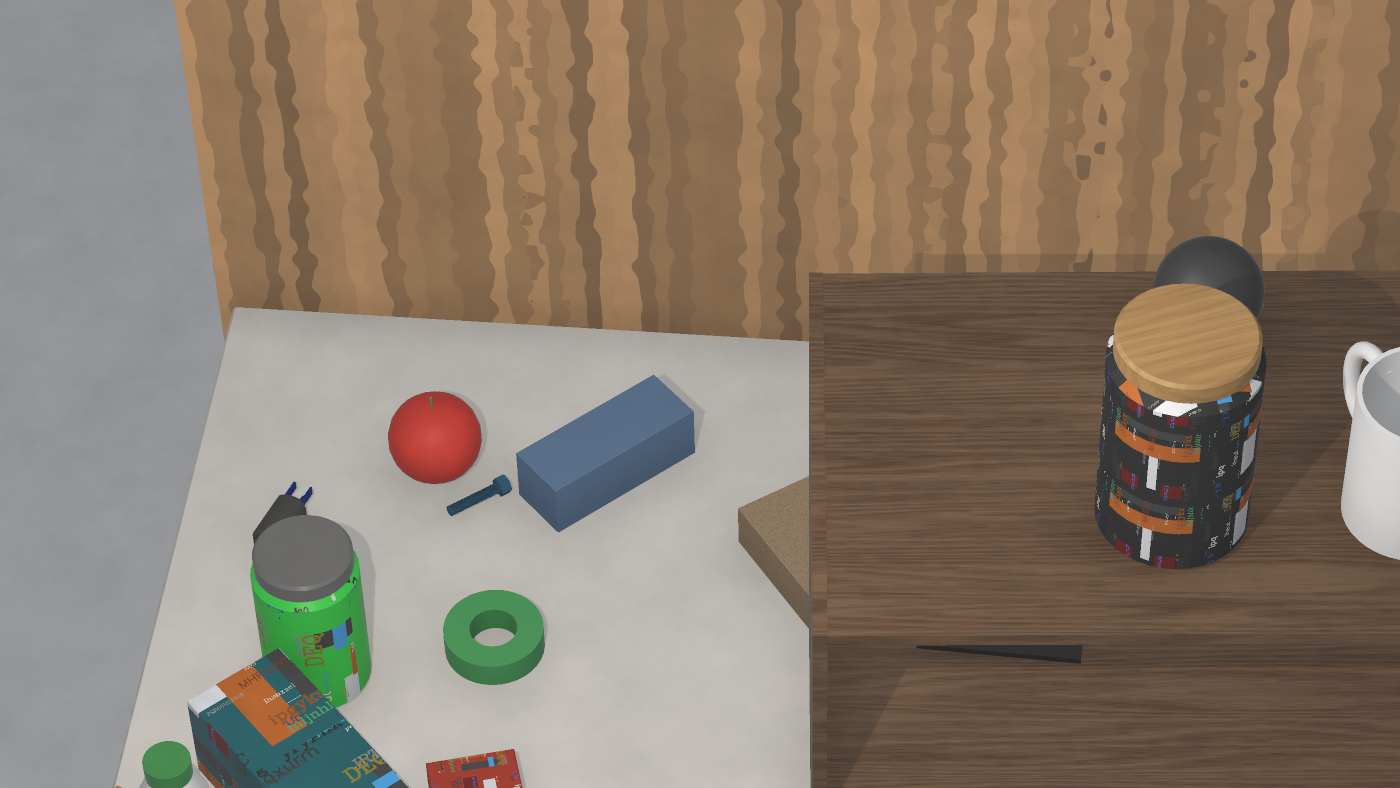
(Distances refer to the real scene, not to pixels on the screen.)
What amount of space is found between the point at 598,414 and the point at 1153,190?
1.348 ft

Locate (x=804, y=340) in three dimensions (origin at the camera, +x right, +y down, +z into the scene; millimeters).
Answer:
(75, -38, 2955)

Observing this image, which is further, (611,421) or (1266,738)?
(611,421)

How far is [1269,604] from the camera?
233.1 cm

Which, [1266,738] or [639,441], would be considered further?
[639,441]

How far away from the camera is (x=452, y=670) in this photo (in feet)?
9.028

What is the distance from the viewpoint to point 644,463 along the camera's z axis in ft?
9.353

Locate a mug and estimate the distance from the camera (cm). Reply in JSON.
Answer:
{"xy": [1373, 448], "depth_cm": 230.5}

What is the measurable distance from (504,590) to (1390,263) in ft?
2.131

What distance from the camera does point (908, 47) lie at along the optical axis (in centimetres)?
274.2

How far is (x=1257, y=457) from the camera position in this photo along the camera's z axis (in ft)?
7.902

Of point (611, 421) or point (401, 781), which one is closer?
point (401, 781)

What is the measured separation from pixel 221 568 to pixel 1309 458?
80.1 cm

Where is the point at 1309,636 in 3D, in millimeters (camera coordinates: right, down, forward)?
(342, 136, 2317)

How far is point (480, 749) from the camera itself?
2705mm

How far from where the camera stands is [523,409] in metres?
2.915

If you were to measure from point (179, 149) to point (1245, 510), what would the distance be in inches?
75.49

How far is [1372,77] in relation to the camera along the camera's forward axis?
271.9 cm
